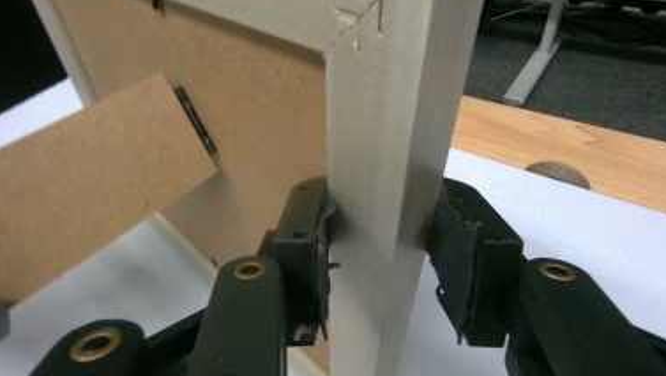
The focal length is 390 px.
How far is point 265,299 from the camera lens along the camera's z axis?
0.061m

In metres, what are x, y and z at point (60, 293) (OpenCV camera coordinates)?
(-0.183, 0.072, 0.261)

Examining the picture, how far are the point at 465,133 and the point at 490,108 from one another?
46 mm

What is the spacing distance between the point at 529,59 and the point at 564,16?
326 mm

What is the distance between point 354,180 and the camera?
8.5 cm

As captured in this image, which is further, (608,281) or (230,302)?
(608,281)

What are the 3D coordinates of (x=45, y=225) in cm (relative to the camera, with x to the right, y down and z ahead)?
(-10.9, 1.4, 14.8)

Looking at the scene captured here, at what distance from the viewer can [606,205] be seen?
0.824ft

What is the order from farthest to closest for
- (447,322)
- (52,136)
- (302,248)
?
(447,322)
(52,136)
(302,248)

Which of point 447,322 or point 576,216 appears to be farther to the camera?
point 576,216

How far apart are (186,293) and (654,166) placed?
1.178 feet

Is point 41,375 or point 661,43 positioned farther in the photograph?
point 661,43

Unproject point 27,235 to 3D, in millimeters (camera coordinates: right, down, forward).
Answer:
(-114, 18, 145)

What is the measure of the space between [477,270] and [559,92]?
1.506 meters

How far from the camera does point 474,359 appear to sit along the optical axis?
0.198 meters

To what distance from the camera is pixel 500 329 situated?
3.01 inches

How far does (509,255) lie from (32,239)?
0.164 meters

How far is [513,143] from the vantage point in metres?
0.330

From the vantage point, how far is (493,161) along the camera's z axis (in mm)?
292

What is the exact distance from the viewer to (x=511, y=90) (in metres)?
1.309

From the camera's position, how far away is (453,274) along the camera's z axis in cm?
8.5

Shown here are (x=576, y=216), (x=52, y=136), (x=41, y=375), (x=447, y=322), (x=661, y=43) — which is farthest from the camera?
(x=661, y=43)

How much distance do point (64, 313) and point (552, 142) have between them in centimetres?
39.0
